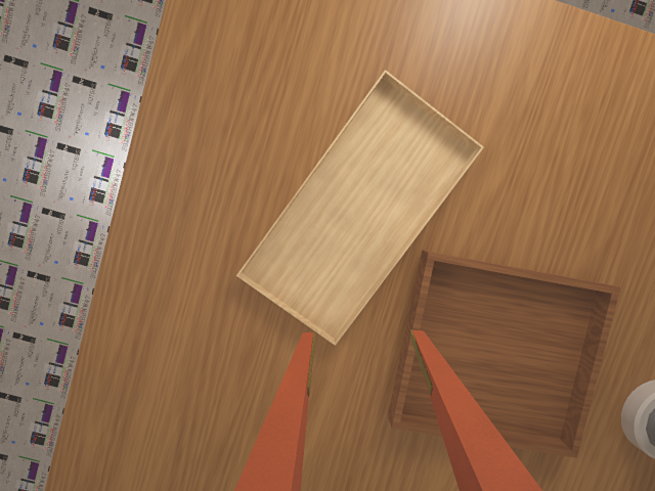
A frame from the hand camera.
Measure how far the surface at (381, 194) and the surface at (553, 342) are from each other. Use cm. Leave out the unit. 26
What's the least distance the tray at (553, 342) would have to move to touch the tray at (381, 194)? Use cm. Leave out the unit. 2
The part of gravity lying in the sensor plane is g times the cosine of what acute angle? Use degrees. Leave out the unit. 85
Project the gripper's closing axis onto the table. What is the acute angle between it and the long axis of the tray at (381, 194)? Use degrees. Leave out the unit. 52
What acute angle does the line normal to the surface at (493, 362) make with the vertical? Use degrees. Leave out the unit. 0
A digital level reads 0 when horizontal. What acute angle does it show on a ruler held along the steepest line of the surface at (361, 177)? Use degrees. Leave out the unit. 0
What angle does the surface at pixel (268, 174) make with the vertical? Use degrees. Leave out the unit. 90
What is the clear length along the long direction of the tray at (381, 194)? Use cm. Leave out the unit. 26
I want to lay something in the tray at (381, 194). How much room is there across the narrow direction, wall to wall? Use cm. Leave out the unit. 13
